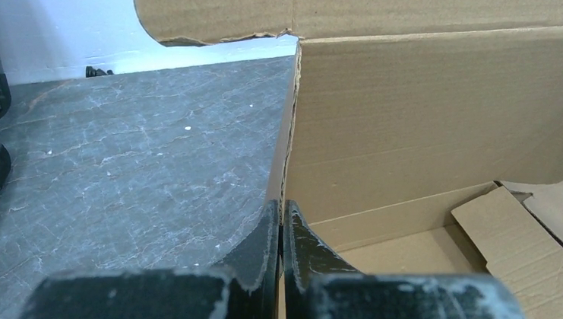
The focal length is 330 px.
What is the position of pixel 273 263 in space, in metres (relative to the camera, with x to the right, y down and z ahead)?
(-0.002, 0.026, 0.083)

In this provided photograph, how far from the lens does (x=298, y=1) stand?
0.349ft

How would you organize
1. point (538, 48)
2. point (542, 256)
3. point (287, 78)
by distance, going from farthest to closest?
point (287, 78) > point (542, 256) > point (538, 48)

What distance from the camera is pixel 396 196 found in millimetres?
276

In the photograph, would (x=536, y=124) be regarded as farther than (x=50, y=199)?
No

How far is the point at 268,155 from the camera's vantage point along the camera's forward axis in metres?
0.409

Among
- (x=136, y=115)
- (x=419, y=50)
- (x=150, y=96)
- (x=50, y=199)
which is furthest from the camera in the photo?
(x=150, y=96)

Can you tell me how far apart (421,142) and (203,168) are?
25.3cm

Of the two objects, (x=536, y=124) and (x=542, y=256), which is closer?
(x=536, y=124)

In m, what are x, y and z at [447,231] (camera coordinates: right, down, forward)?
(0.183, 0.078, 0.354)

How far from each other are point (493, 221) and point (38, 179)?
18.28 inches

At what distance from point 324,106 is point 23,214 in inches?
13.01

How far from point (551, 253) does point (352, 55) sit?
0.279 metres

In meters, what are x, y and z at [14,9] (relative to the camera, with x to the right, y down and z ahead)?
(-0.341, -0.192, 0.428)

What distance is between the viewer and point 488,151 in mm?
251

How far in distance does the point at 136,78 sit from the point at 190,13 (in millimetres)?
451

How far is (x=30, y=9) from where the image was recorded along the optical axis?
43.3 cm

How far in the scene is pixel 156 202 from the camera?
1.133 ft

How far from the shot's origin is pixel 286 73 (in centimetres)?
54.7

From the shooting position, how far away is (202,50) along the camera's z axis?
555mm

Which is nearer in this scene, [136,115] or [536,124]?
[536,124]

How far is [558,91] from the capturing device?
20.5 centimetres

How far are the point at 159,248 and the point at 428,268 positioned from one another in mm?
264
